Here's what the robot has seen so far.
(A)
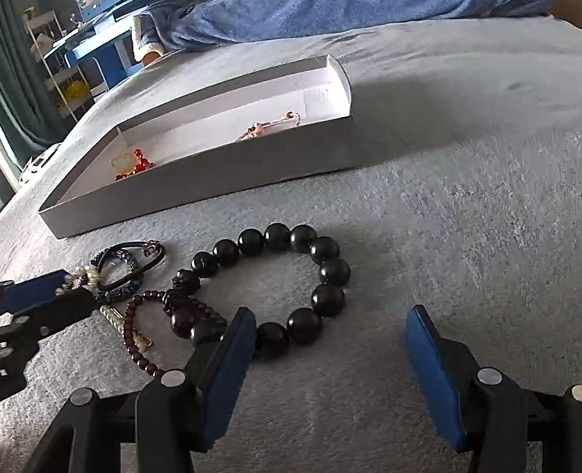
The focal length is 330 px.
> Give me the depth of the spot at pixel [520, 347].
Looks like 3.8 inches.
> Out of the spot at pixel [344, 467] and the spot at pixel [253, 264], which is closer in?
That would be the spot at pixel [344, 467].
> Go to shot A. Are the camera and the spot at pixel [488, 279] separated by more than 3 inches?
yes
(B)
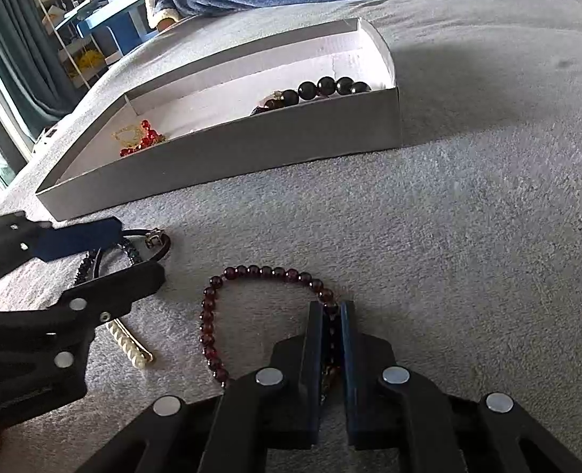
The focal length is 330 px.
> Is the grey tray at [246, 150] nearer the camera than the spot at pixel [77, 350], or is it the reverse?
Pretty sure it's the spot at pixel [77, 350].
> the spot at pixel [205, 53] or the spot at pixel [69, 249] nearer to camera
That's the spot at pixel [69, 249].
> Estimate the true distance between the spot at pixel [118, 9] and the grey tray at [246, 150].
About 65.8 inches, straight-line.
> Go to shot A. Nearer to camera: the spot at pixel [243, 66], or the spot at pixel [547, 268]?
The closer one is the spot at pixel [547, 268].
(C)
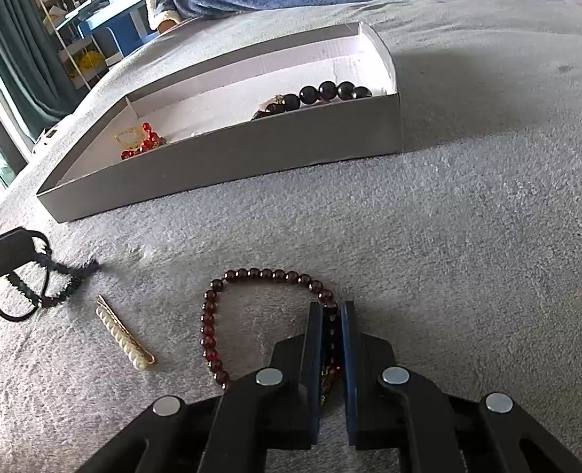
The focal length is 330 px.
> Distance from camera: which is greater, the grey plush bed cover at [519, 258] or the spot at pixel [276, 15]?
Farther: the spot at pixel [276, 15]
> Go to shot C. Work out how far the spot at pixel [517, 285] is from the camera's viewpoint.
I'd say 3.9 inches.
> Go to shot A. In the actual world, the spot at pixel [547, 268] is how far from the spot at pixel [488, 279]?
Close to 1.2 inches.
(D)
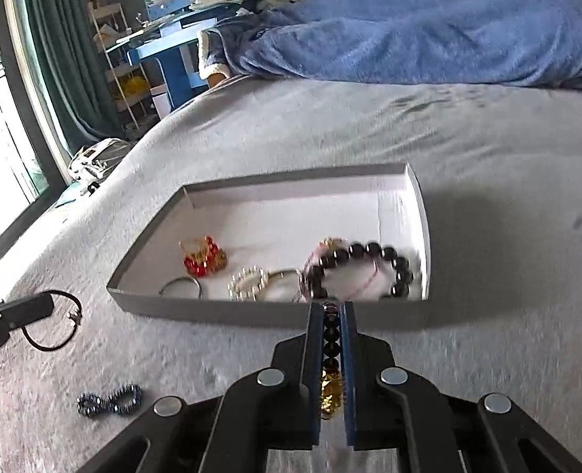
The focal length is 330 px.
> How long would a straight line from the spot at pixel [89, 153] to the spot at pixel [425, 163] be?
approx 72.5 inches
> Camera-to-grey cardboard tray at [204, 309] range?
10.1 inches.
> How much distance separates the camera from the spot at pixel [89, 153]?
Estimated at 63.1 inches.
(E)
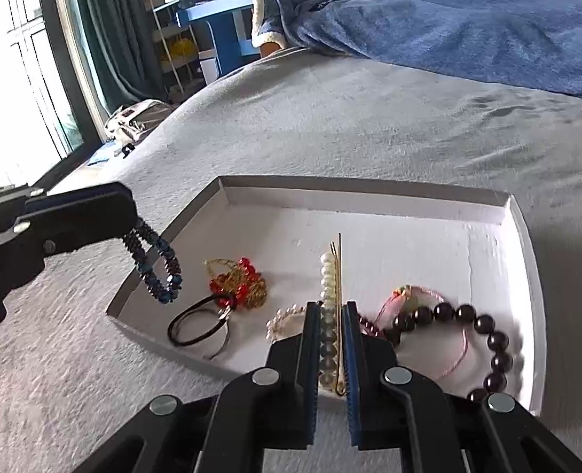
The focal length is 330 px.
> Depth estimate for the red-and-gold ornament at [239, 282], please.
About 10.1 inches from the camera.
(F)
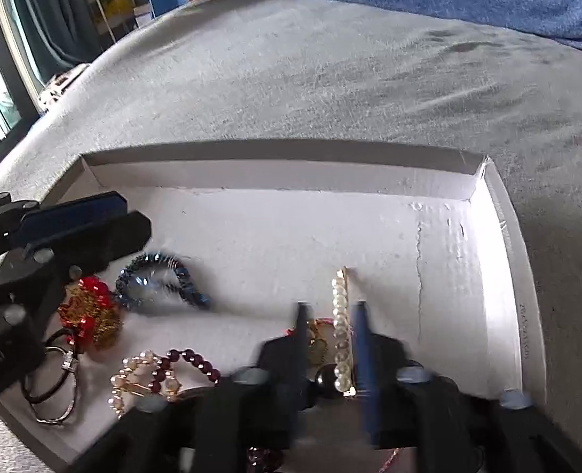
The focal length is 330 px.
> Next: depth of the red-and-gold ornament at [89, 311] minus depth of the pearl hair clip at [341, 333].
The red-and-gold ornament at [89, 311] is farther by 1.1 inches.
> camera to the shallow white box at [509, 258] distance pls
I'd say 4.6 inches.
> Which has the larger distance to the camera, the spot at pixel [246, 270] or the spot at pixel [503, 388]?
The spot at pixel [246, 270] is further away.
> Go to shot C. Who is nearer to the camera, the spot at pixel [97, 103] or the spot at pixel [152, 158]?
The spot at pixel [152, 158].
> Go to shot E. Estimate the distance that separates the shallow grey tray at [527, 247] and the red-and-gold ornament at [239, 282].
The distance is about 8.6 inches.
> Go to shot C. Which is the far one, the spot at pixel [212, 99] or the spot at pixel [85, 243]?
Probably the spot at pixel [212, 99].
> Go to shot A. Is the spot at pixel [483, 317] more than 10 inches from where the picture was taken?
no
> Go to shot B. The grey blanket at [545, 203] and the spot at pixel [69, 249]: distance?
About 9.7 inches apart.
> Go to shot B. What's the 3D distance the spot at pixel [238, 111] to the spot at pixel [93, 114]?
Somewhere around 15.3 inches.
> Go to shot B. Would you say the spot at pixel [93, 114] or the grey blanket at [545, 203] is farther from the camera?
That would be the spot at pixel [93, 114].
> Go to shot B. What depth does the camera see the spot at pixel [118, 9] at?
Maybe 45.7 inches.
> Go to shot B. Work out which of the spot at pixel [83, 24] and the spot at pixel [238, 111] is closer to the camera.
It looks like the spot at pixel [238, 111] is nearer.
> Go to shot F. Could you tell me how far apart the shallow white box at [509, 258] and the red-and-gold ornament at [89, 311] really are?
Close to 8.4 inches.
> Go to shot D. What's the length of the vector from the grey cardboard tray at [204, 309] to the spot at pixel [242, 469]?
My estimate is 8.4 inches.
